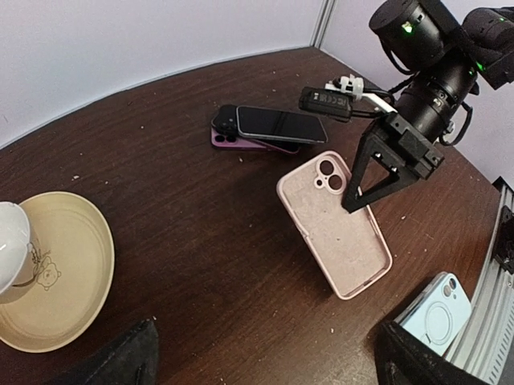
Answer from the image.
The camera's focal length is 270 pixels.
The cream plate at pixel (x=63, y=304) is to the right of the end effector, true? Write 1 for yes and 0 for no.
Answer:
0
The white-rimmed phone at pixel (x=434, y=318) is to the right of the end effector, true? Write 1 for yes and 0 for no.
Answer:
1
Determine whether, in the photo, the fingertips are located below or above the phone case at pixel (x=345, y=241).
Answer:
below
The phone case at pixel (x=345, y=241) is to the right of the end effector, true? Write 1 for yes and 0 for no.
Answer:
1
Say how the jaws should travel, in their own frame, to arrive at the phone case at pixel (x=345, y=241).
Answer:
right by 0.082 m, then down by 0.064 m, then forward by 0.168 m
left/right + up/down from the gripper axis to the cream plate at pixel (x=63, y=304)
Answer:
left by 0.224 m, then down by 0.111 m
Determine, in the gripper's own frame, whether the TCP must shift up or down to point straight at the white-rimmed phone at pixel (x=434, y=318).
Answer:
down
